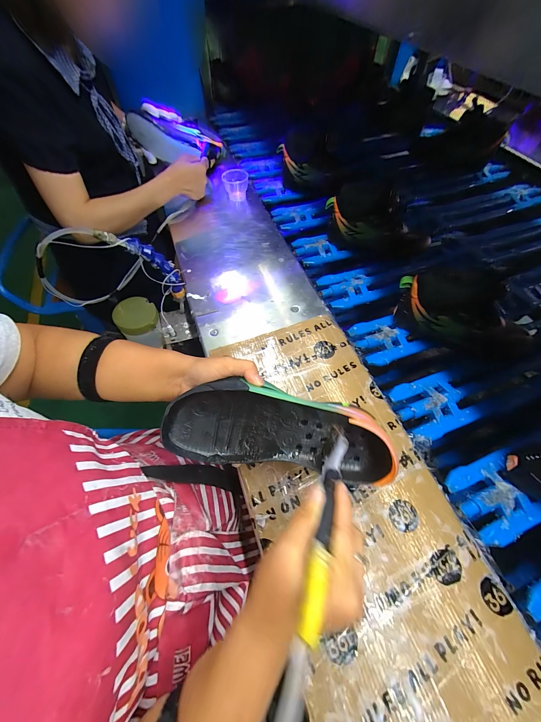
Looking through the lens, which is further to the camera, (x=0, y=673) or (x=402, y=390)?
(x=402, y=390)

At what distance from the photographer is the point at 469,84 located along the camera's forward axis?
3.540 feet

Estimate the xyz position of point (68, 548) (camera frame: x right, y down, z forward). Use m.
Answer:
(-0.124, 0.115, 0.161)

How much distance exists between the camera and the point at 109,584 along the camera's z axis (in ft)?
0.557

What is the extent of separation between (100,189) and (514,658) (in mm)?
902

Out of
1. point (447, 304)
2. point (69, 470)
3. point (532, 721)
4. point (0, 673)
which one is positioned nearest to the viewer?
point (0, 673)

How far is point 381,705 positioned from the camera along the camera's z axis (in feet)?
0.791

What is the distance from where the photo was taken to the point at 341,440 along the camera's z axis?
0.276 m

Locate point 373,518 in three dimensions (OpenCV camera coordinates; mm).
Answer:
(124, 188, 314)

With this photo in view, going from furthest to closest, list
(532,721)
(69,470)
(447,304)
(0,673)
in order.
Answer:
(447,304), (532,721), (69,470), (0,673)

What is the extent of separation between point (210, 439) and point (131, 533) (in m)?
0.111

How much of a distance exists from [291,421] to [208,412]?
0.095m

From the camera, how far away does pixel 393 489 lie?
32.9cm

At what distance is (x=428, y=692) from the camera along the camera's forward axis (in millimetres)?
245

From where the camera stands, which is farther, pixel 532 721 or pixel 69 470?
pixel 532 721

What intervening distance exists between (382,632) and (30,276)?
136.5 cm

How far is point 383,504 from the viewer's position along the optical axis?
32.1cm

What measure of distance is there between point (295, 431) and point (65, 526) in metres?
0.208

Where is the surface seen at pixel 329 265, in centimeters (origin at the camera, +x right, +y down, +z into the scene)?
(14.0, -22.7, 62.0)

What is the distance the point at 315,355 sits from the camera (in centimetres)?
43.3

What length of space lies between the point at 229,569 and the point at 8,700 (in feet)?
0.816

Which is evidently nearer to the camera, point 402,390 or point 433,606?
point 433,606

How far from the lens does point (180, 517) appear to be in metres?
0.303
